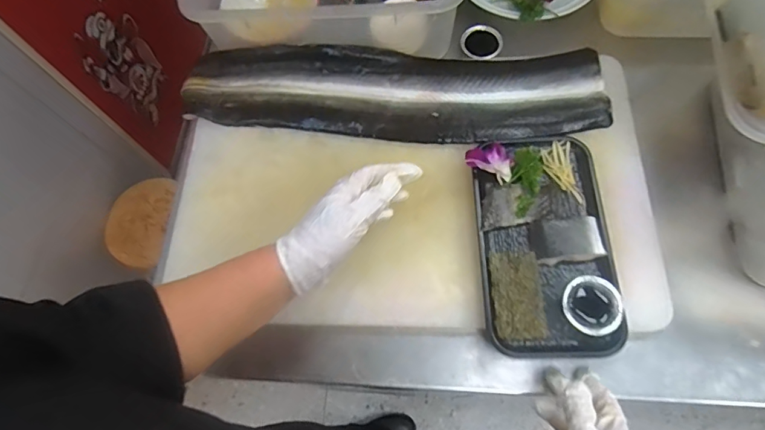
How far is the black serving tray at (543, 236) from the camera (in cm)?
47.4
